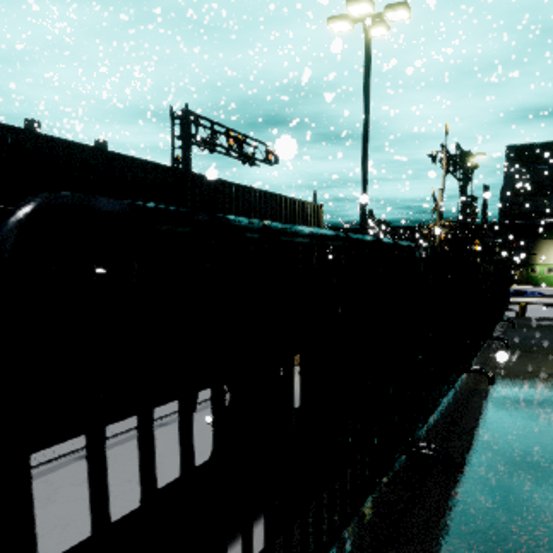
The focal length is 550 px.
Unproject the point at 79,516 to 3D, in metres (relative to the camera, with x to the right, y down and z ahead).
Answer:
(-1.98, 2.42, 5.18)

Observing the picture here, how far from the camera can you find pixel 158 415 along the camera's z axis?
28.3 feet

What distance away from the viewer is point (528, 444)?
8.82 feet

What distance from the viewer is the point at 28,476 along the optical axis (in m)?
0.53

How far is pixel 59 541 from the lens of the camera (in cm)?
464

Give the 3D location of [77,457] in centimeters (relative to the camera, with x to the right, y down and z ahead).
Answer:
(-260, 239, 687)

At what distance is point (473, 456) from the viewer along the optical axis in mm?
2510

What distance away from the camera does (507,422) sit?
3086 mm

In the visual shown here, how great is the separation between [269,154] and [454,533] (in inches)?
1172

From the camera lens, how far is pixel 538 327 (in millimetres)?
7820

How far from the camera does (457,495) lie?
6.75 feet

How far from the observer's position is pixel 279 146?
187cm

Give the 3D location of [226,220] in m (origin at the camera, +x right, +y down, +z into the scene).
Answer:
(-0.08, -0.08, 0.90)
